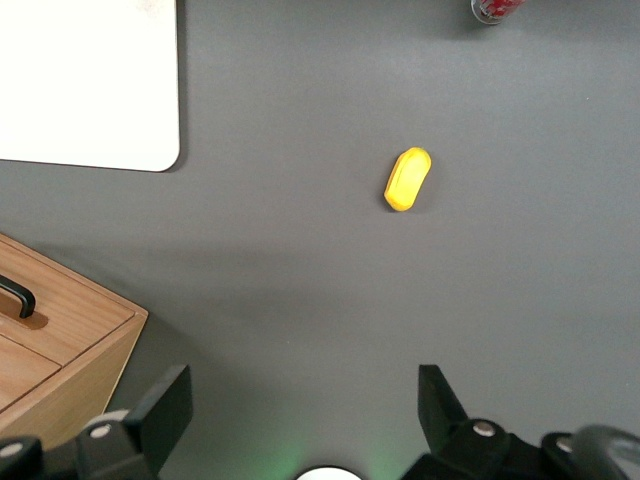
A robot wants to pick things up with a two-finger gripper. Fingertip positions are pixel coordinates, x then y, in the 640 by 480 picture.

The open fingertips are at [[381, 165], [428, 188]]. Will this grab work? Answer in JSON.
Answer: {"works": true}

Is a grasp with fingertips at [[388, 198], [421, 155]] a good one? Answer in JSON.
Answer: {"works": false, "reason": "too_narrow"}

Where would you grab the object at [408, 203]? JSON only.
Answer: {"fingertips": [[384, 169], [425, 186]]}

